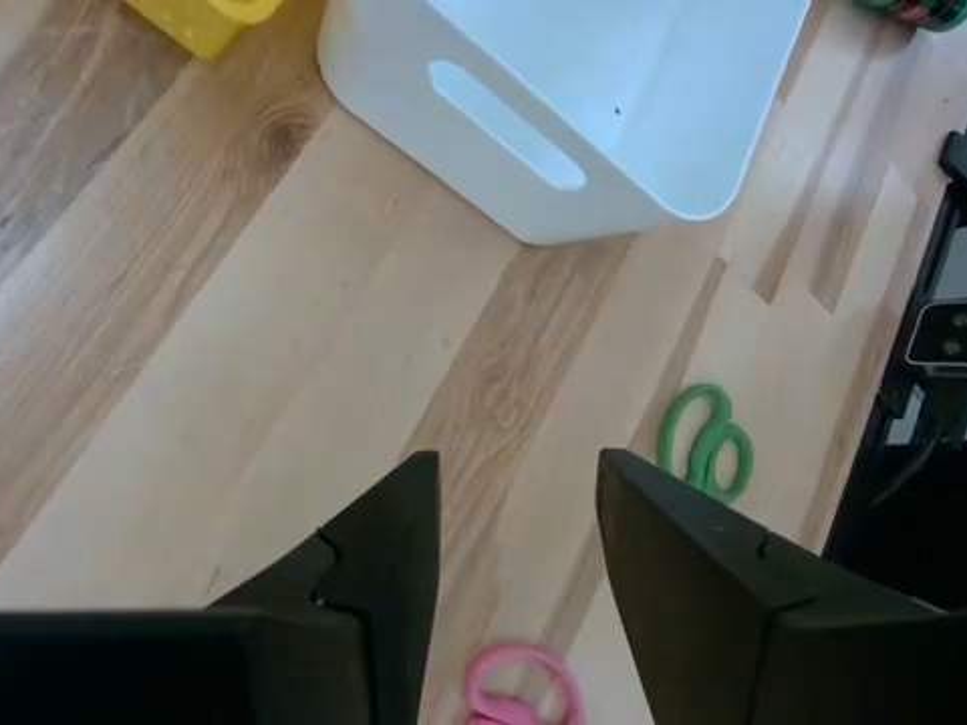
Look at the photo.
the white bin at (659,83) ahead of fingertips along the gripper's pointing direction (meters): 0.220
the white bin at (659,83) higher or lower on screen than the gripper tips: higher
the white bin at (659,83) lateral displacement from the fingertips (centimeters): 7.4 right
